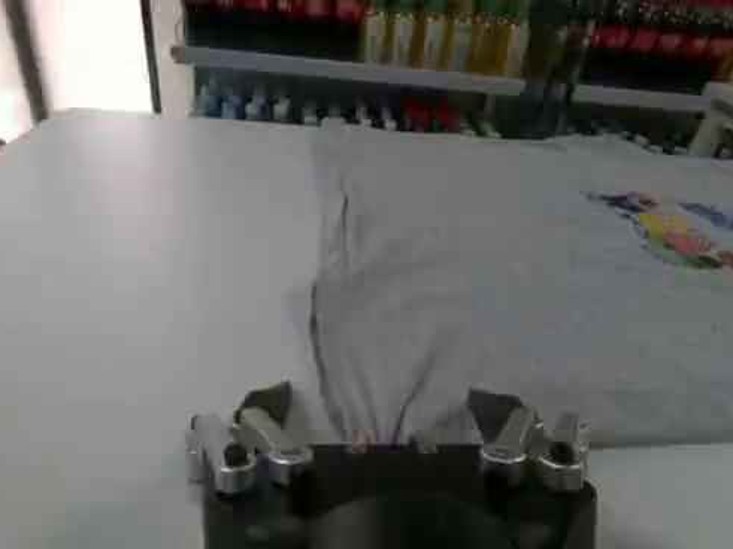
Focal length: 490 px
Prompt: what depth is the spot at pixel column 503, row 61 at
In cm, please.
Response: 126

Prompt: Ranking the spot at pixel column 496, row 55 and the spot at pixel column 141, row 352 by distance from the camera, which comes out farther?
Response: spot at pixel column 496, row 55

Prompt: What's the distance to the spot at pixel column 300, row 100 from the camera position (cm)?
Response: 127

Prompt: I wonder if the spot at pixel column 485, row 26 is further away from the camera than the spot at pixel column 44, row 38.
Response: no

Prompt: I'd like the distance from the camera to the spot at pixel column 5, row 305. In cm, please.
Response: 24

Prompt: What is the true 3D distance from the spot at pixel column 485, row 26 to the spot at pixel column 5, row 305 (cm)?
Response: 126

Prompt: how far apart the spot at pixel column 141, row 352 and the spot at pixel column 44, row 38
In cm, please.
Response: 198

